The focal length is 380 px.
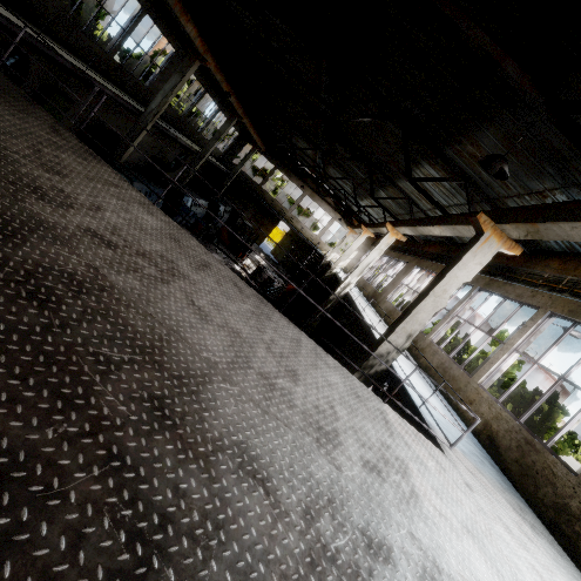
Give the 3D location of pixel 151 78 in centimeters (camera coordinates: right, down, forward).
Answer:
(-772, -1192, 2070)

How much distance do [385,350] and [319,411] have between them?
552 centimetres

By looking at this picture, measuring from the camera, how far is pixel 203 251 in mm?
4696

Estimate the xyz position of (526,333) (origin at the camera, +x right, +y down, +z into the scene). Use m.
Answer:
(6.10, 1.10, 9.56)

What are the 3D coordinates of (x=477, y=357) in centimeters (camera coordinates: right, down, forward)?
(1956, 691, 3904)

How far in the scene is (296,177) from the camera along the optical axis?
3916cm

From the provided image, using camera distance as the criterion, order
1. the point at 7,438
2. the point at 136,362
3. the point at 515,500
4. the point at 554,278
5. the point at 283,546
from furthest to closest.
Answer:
the point at 554,278 → the point at 515,500 → the point at 136,362 → the point at 283,546 → the point at 7,438

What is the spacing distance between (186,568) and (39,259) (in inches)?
65.9

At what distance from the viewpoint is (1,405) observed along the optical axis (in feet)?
4.18

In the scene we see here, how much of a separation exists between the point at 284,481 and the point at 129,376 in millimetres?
974

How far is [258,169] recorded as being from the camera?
4209 cm

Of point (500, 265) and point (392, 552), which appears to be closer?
point (392, 552)

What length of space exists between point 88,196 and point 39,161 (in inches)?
17.8

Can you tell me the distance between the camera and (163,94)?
56.7ft

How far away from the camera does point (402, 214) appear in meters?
22.9

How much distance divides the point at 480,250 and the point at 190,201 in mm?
18781

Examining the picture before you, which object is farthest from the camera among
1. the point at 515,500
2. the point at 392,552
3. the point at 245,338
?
the point at 515,500

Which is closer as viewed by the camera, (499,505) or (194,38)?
(499,505)

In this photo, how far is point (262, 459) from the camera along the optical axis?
81.2 inches

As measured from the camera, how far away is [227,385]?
243 cm

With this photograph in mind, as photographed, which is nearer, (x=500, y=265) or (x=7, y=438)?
(x=7, y=438)

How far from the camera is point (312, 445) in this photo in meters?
2.61

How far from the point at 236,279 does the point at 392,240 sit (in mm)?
14344
